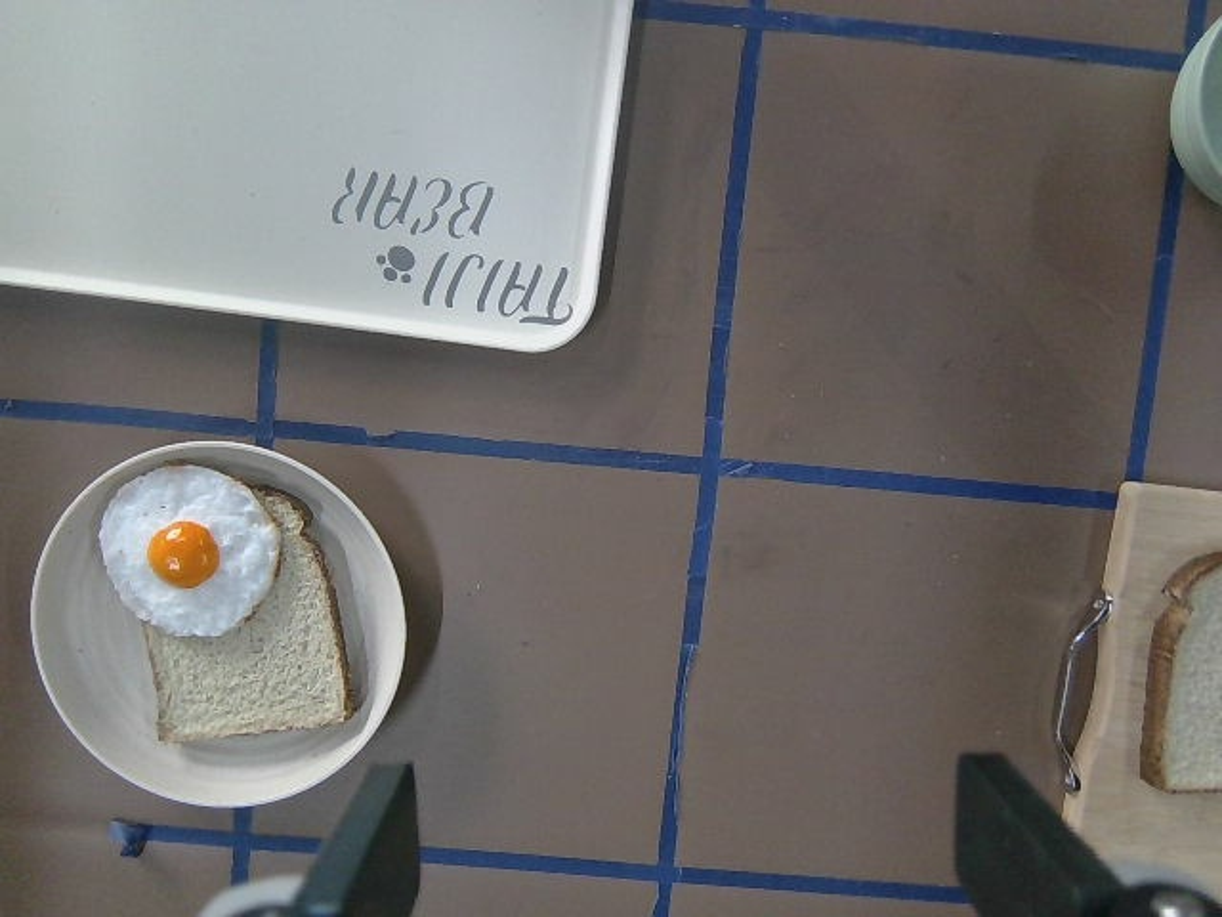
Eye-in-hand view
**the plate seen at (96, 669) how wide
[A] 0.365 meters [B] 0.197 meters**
B

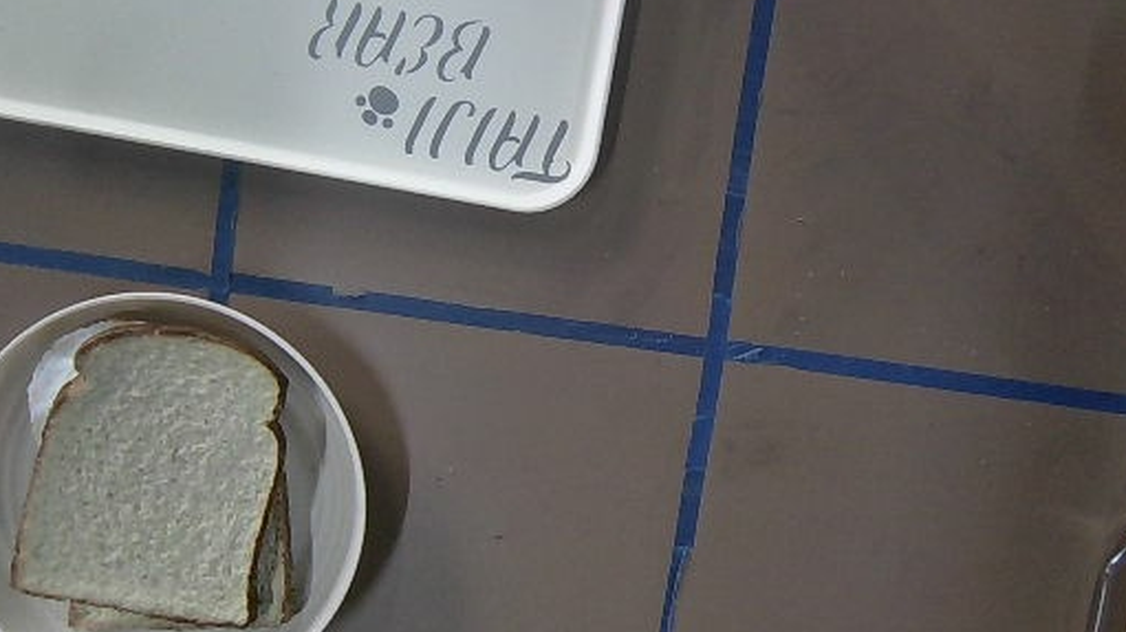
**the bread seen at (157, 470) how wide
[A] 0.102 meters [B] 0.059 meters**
A

